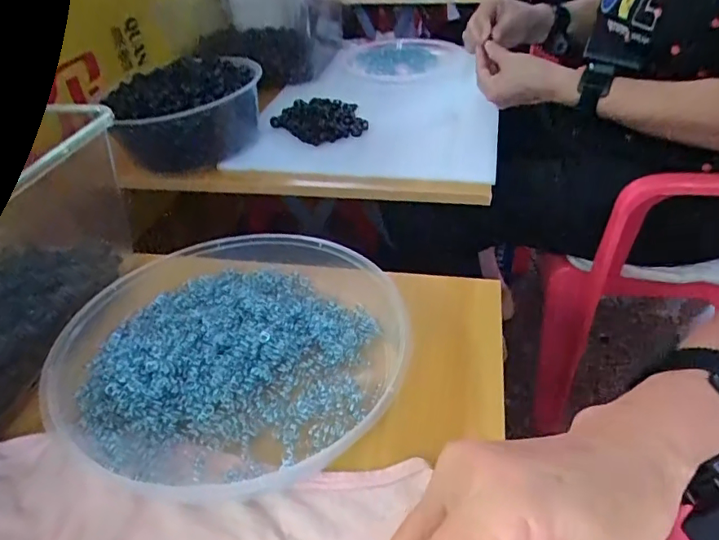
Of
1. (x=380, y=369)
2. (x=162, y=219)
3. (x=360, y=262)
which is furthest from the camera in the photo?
(x=162, y=219)

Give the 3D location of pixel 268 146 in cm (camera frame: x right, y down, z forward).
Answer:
(-13.3, -18.1, 76.2)

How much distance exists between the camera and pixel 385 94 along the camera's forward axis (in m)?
0.877

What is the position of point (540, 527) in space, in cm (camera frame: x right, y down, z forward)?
(5.7, 8.2, 16.6)

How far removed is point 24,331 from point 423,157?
674mm

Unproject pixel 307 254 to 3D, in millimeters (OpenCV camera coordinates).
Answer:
(-44, -13, 441)

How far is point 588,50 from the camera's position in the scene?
631 mm

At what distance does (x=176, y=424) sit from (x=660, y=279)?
0.689 m

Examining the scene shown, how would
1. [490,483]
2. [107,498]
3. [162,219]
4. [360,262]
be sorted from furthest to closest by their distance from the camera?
[162,219] → [360,262] → [107,498] → [490,483]

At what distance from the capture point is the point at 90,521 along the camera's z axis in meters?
0.292

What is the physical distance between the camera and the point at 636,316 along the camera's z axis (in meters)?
1.066

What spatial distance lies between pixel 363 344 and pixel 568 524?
0.222 metres

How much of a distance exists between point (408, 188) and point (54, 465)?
1.547 feet

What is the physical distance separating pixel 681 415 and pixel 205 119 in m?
0.602

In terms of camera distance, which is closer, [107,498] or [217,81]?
[107,498]

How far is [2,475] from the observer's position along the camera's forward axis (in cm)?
31.8

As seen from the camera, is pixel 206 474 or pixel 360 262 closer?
pixel 206 474

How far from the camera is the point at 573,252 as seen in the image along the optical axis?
73.7 cm

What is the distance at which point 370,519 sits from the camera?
286 millimetres

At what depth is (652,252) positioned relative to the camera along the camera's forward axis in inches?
27.82

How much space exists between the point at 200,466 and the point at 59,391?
10.7cm

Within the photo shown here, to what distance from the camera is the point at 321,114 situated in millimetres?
777

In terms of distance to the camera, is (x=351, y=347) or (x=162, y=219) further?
(x=162, y=219)
